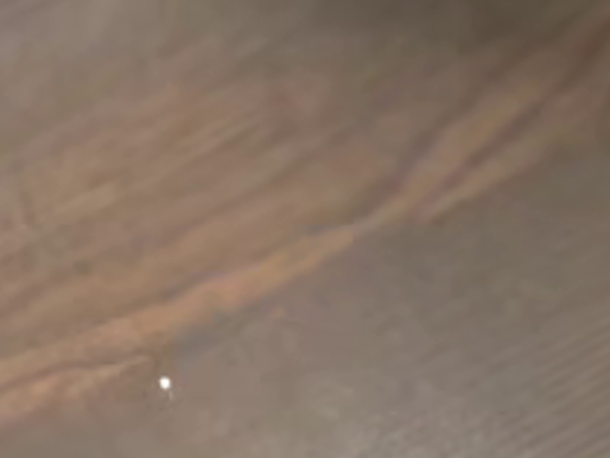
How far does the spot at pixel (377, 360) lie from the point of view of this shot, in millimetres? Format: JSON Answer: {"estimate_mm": 420}
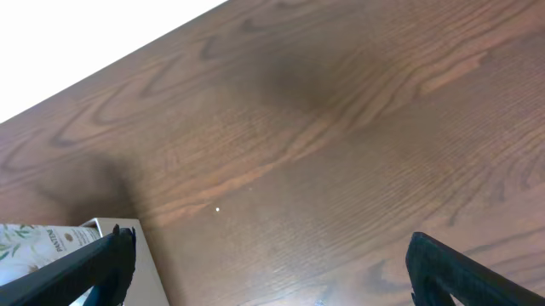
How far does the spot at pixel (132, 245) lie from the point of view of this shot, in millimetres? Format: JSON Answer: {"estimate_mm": 94}
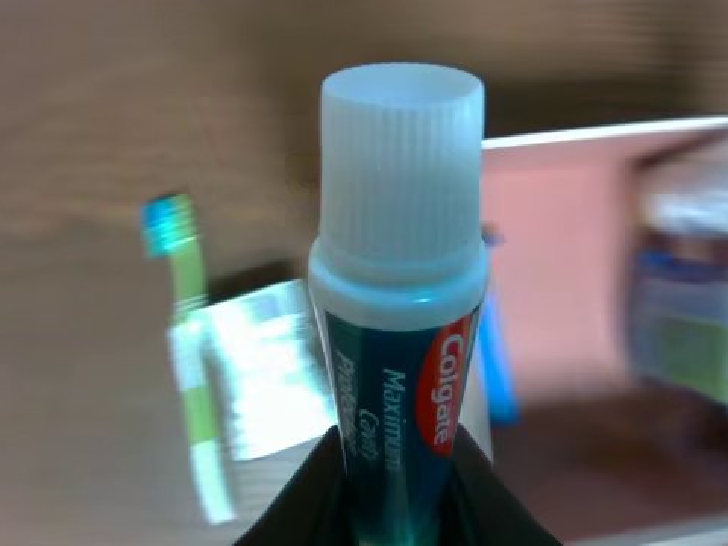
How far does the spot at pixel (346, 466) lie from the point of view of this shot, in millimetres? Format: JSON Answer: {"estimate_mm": 72}
